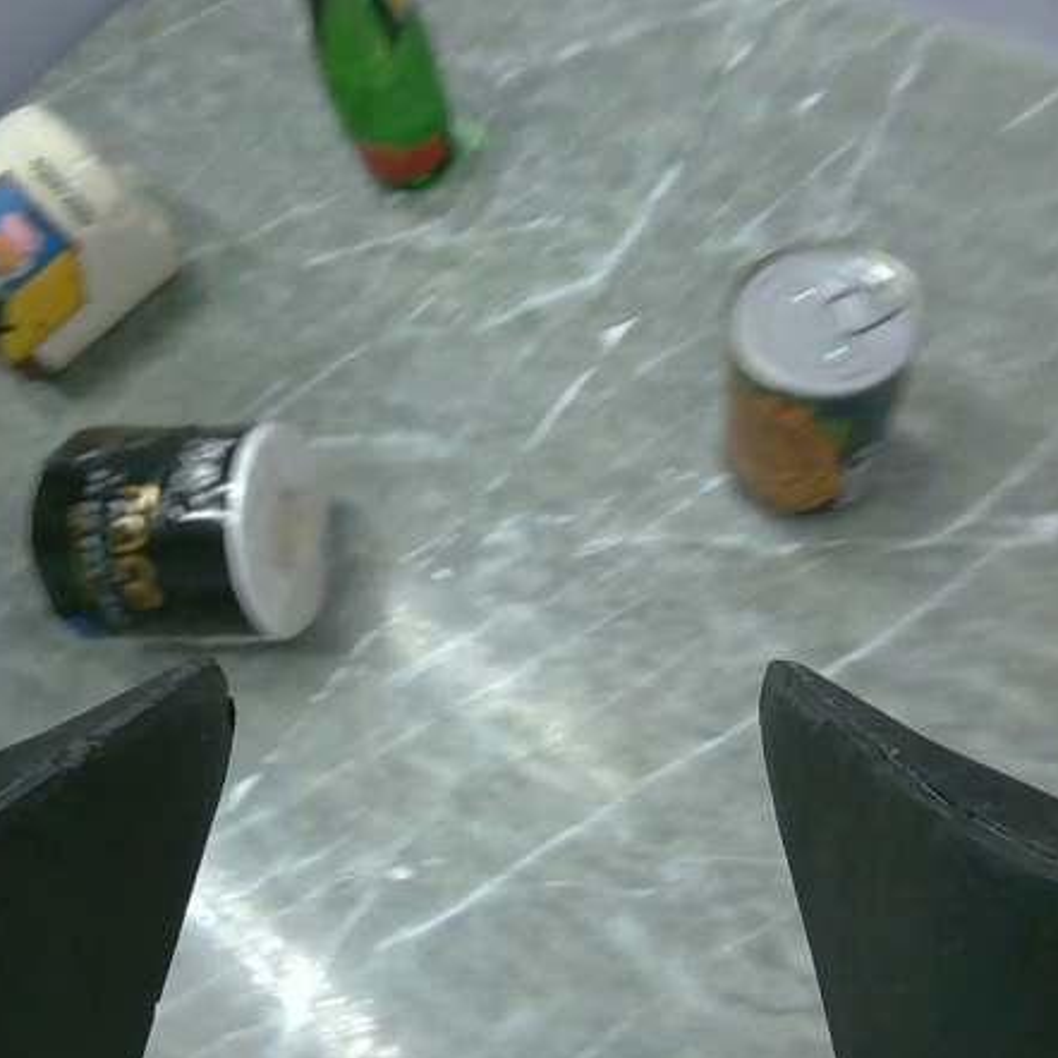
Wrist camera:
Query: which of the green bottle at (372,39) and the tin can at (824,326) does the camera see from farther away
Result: the green bottle
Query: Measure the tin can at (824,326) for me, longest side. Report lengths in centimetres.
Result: 11.6 centimetres
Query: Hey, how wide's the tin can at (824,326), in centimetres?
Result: 6.6 centimetres
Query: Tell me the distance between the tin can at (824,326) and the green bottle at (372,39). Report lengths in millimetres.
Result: 296 millimetres
